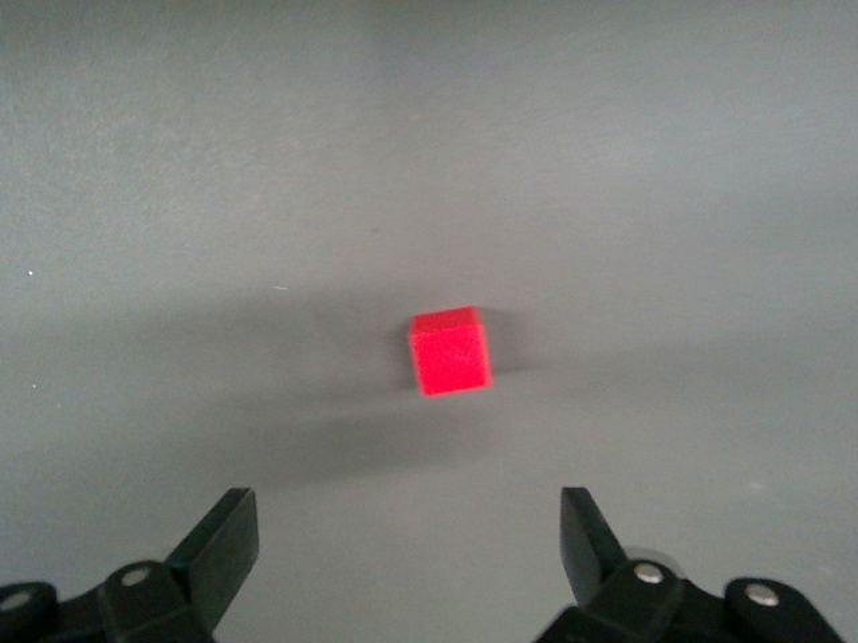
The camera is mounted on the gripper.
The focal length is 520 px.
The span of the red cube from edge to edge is 3.7 cm.
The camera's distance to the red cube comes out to 25.7 cm.
